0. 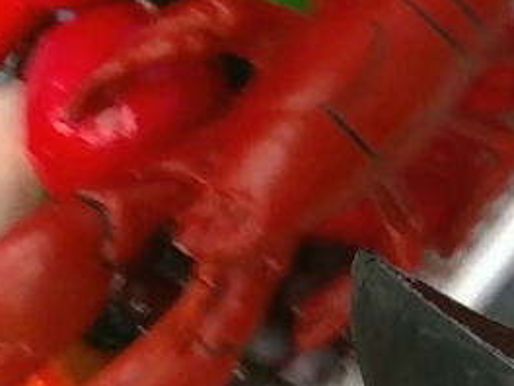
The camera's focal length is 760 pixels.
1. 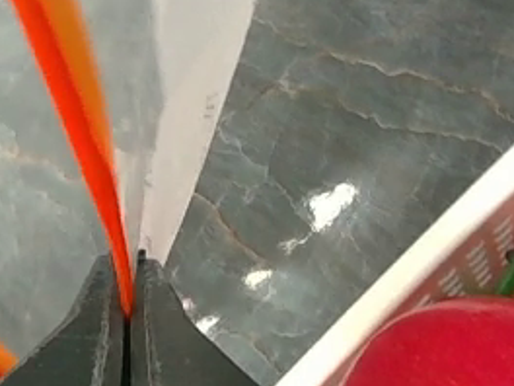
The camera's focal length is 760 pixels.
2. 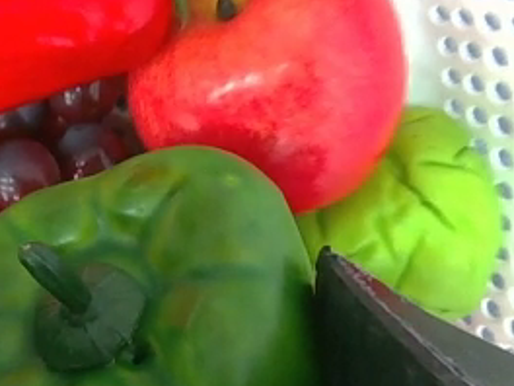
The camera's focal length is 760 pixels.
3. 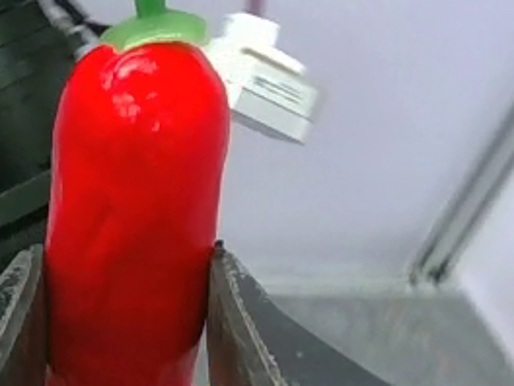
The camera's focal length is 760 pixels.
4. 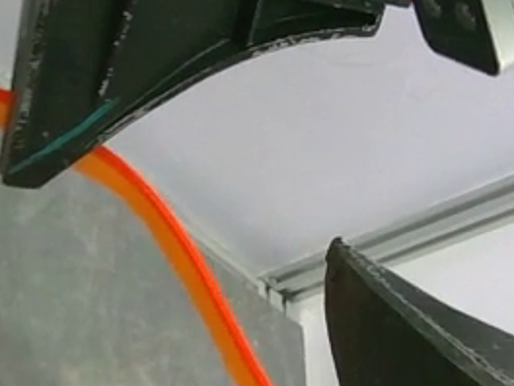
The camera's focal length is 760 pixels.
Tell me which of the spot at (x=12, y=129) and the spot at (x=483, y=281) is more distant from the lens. The spot at (x=483, y=281)
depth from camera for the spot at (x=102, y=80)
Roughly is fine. Approximately 21 centimeters
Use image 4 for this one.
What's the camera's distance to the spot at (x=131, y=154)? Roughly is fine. Approximately 73 centimeters
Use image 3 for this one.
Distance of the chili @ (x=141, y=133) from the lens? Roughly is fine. Approximately 11 centimeters
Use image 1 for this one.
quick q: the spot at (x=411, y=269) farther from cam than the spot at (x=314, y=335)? No
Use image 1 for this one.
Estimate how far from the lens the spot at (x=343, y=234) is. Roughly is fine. Approximately 32 centimeters
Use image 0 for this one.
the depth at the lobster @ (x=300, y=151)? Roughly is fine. Approximately 21 centimeters
